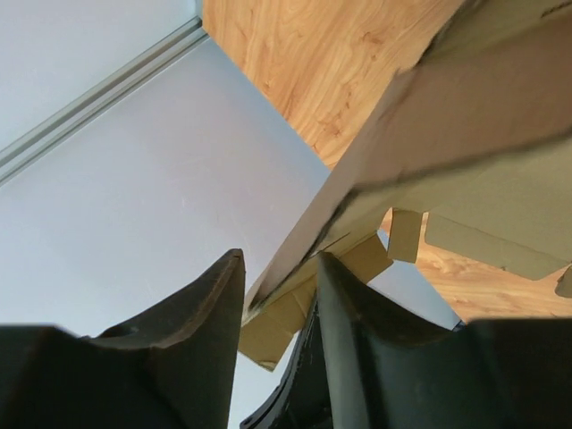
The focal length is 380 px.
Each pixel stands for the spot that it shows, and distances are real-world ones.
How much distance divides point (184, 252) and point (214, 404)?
1.894ft

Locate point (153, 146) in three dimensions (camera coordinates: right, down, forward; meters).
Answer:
(-0.226, -0.116, 0.650)

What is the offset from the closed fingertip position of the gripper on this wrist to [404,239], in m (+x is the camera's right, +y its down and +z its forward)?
(0.095, 0.002, 0.138)

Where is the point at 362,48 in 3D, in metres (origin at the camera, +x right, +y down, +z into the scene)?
(0.077, -0.166, 0.383)

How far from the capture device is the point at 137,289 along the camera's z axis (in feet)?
2.04

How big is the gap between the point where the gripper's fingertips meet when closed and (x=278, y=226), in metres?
0.53

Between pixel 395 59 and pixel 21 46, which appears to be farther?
pixel 21 46

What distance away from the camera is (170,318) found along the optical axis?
0.08 meters

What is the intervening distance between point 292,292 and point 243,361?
42.8 cm

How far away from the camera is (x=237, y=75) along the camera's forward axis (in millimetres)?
689

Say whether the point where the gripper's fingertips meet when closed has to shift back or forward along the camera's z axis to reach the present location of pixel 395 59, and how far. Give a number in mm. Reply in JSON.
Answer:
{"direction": "forward", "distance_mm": 210}

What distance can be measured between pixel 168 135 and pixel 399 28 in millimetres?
444

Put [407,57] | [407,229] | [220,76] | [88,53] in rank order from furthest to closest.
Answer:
[220,76] > [88,53] > [407,57] > [407,229]

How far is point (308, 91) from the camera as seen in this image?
1.706ft

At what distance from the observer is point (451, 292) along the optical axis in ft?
2.03

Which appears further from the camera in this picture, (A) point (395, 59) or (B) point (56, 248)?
(B) point (56, 248)

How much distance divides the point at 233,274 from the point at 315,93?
435 mm

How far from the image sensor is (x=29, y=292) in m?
0.59

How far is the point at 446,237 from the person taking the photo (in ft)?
0.99

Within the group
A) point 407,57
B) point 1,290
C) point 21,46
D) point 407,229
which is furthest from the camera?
point 1,290

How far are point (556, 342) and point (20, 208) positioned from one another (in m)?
0.72

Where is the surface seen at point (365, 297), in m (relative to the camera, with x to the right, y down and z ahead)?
(0.020, 0.020, 0.095)

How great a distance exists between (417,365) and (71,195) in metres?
0.68

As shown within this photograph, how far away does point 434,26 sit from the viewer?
0.999ft

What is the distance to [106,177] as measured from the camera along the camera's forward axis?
2.067 ft

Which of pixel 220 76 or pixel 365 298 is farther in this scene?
pixel 220 76

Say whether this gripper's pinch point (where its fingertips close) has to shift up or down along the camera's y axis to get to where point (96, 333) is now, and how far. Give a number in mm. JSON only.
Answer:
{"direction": "down", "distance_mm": 172}
